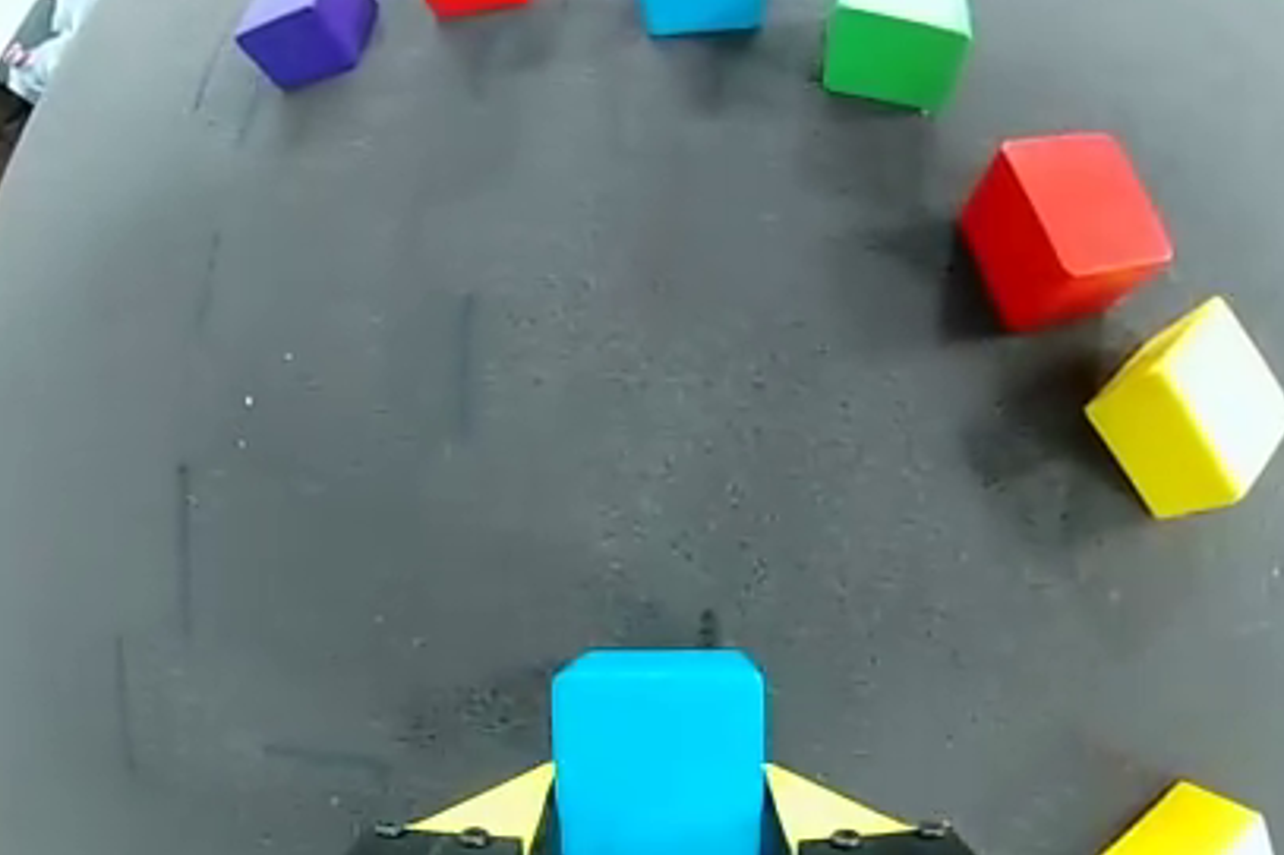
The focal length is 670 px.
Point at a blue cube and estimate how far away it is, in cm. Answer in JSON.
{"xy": [660, 730], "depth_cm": 9.3}
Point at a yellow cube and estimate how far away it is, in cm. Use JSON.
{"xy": [1190, 414], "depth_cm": 9.1}
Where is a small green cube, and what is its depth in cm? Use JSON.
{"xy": [897, 36], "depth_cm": 11.0}
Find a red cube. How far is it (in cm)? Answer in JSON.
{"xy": [1058, 222], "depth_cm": 9.6}
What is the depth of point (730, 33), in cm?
13.9
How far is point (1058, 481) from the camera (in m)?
0.121
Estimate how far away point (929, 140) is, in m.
0.131
